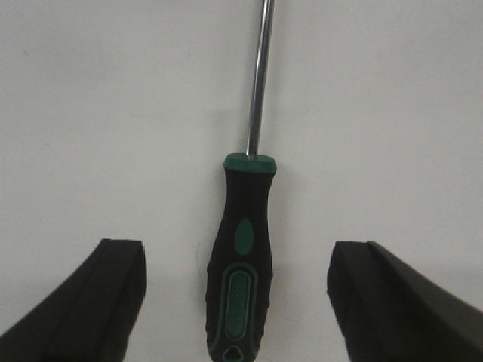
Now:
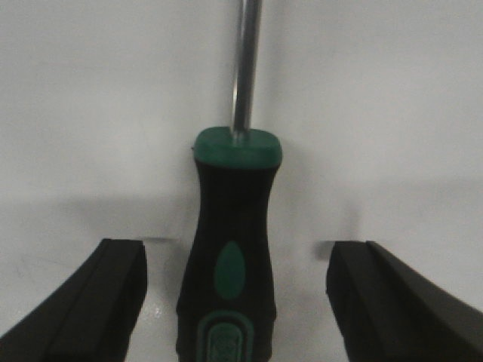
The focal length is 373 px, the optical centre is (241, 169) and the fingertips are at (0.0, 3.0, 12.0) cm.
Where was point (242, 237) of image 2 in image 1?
[252, 216]
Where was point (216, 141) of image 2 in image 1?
[237, 157]
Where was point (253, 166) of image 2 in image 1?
[259, 171]
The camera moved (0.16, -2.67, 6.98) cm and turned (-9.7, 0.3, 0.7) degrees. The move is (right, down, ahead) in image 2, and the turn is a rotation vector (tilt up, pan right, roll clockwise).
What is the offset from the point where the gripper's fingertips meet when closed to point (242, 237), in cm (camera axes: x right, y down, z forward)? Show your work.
Same point in image 1: (252, 216)
Lens distortion: small
Without the rotation = (252, 216) rotated by (9.7, -0.3, -0.7) degrees = (250, 152)
Shift in y = 152 - 237 = -85 px
Pixels from centre = 152 - 169 = -17 px
Depth = (focal length * move down - pixels from centre * move ahead) / shift = (373 * (-2.67) - (-17) * 6.98) / (-85) = (-995.91 - (-118.66)) / (-85) = -877.25 / (-85) = 10.3 cm
Right of the camera = (x - centre x) * depth / focal length = (242 - 241) * 10.3 / 373 = 0.0 cm
Down from the camera = (y - centre y) * depth / focal length = (237 - 169) * 10.3 / 373 = 1.9 cm
From the fingertips = (right, down, depth) - fingertips = (0.0, 1.9, 10.3) - (0.0, 3.0, 12.0) = (0.0, -1.1, -1.7) cm
Between the fingers? maybe
